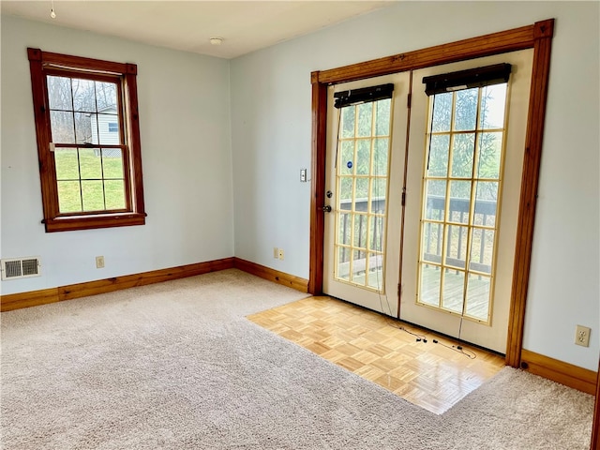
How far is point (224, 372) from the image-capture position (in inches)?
96.7

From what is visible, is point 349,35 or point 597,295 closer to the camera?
point 597,295

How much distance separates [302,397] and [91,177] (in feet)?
9.85

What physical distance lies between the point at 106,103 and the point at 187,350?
8.61 feet

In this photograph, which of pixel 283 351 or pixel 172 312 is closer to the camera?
pixel 283 351

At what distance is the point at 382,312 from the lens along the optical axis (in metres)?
3.38

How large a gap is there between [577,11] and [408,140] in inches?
48.6

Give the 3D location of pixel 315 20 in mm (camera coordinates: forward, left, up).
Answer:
(3322, -131, 1731)

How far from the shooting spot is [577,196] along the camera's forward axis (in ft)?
7.25

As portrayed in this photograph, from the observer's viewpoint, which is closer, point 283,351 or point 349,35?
point 283,351

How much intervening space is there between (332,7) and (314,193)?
1580mm

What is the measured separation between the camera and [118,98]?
395 cm

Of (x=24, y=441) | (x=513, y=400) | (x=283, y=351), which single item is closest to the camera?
(x=24, y=441)

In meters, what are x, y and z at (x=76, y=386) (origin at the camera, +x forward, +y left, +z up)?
(2.28, 1.30, -0.94)

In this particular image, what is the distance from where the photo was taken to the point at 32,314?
3393 mm

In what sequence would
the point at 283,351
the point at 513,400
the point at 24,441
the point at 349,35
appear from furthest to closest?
the point at 349,35, the point at 283,351, the point at 513,400, the point at 24,441

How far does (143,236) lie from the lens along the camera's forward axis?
419cm

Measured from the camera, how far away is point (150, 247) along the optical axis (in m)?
4.25

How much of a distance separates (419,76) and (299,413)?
2.44 metres

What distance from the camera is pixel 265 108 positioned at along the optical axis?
13.9ft

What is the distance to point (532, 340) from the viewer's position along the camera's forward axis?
2461 millimetres

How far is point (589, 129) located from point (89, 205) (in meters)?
4.05

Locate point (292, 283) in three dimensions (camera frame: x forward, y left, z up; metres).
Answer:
(4.16, 0.07, -0.62)
